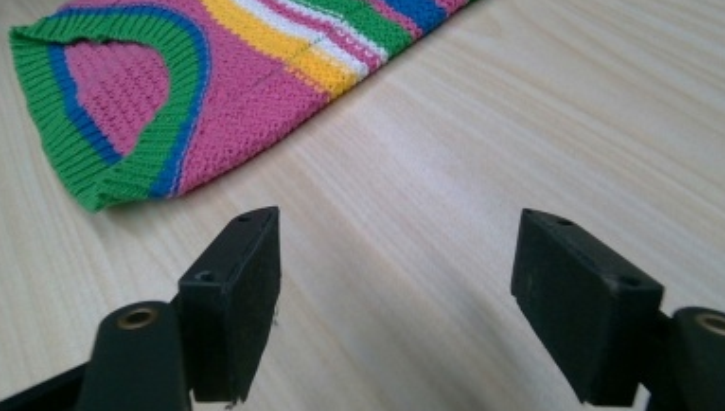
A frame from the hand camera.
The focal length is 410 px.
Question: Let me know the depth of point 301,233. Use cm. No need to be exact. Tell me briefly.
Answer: Point 301,233 appears at a camera distance of 14 cm.

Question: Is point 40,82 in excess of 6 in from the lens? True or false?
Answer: true

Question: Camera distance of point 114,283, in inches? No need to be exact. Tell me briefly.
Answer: The camera is separated from point 114,283 by 6 in.

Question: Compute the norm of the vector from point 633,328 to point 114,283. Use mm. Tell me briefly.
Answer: Taking depth into account, point 633,328 and point 114,283 are 156 mm apart.

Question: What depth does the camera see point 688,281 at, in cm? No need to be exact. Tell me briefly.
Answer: Measured from the camera, point 688,281 is 12 cm away.

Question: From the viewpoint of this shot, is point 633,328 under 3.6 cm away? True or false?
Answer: false

